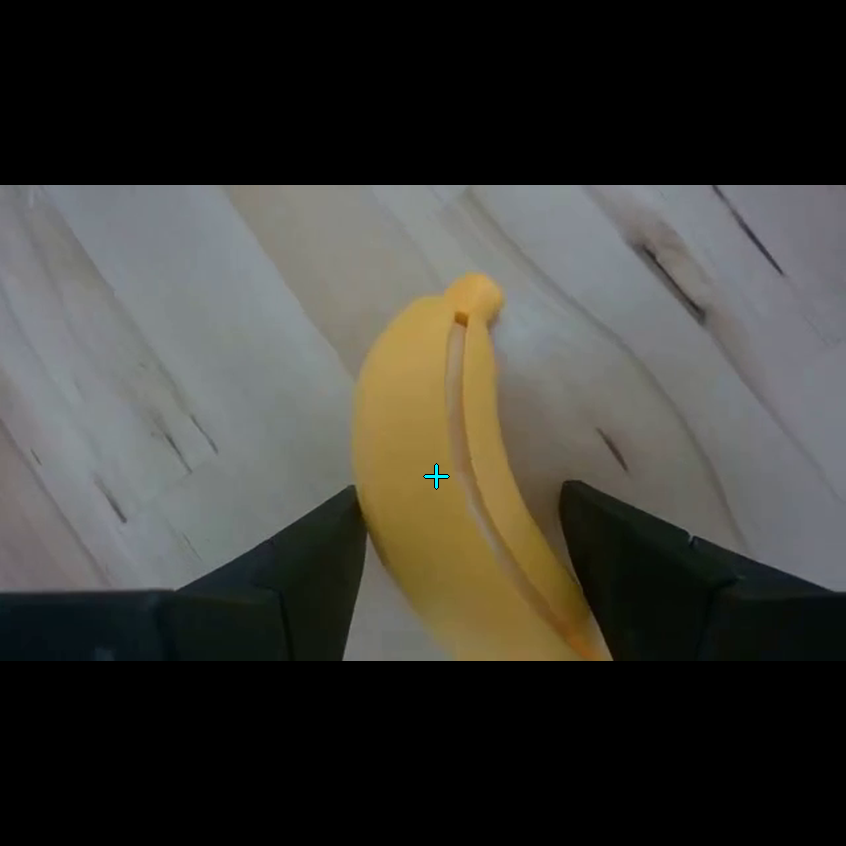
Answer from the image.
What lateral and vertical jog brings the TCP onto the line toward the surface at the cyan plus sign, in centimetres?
Getting the TCP in line with the surface at the cyan plus sign takes 0.8 centimeters left and 1.6 centimeters up.
